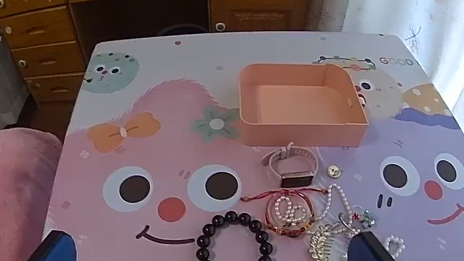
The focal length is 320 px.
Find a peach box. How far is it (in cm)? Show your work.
Position in the image: (301, 104)
Edge pixels: (239, 104), (361, 105)
Span in pixels = sqrt((361 - 239)^2 + (105 - 104)^2) = 122 px
Real span ≈ 18.6 cm
Distance = focal length * real span / span in pixels = 320 * 18.6 / 122 = 48.8 cm
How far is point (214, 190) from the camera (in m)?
0.411
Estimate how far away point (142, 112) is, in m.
0.504
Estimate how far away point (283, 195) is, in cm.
40.0
